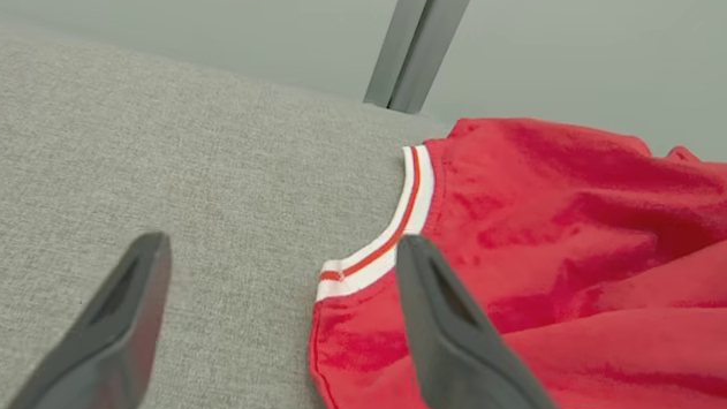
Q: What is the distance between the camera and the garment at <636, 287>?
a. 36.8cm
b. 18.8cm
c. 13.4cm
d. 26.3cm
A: d
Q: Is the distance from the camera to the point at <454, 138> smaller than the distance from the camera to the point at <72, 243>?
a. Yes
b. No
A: b
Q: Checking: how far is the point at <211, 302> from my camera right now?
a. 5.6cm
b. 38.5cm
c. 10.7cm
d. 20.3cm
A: d
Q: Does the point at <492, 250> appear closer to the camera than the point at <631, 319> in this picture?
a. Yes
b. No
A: b
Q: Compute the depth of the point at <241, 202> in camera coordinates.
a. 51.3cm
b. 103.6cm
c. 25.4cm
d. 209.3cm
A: c
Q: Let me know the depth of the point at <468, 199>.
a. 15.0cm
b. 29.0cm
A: b
